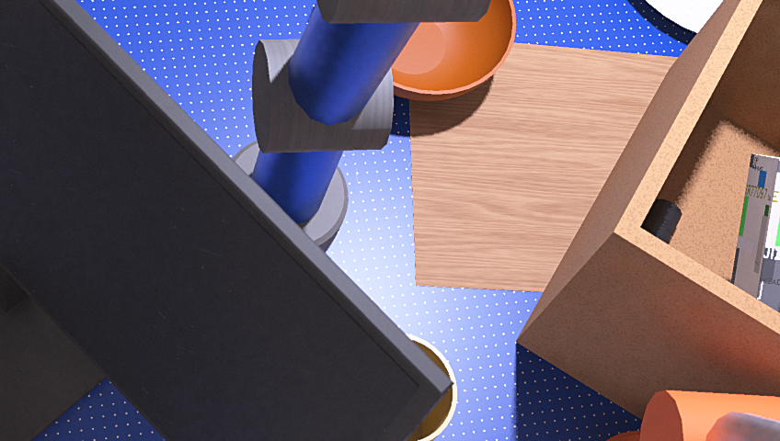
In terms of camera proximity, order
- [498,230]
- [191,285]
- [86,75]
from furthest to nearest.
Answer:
[498,230] > [191,285] > [86,75]

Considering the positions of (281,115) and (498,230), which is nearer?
(281,115)

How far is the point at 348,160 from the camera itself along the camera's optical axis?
3.877 feet

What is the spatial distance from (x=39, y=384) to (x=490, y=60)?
44.5cm

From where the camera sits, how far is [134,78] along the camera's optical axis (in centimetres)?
59.4

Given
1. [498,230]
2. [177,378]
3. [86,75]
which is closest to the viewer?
[86,75]

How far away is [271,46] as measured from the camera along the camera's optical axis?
0.954m

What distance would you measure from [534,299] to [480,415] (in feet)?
0.358

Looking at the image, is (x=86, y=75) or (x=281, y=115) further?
(x=281, y=115)

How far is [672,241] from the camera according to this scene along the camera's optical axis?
1.212 meters

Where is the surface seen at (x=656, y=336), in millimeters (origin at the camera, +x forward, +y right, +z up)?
(1032, 186, -81)

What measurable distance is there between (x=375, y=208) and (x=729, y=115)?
0.329 metres

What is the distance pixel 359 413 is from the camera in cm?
64.3

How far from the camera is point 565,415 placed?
113.4 cm

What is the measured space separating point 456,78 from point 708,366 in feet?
1.099

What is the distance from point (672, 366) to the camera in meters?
1.053

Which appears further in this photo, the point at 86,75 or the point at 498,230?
the point at 498,230

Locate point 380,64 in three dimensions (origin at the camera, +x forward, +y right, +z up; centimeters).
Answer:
(85.5, -0.6, 9.0)

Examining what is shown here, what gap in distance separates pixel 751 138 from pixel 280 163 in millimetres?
458

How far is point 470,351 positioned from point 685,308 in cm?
21.1

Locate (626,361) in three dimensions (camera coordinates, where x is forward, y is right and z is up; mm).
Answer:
(1083, 174, -104)

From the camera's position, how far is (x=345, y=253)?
114.9cm

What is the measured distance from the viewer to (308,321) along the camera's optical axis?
2.025 feet
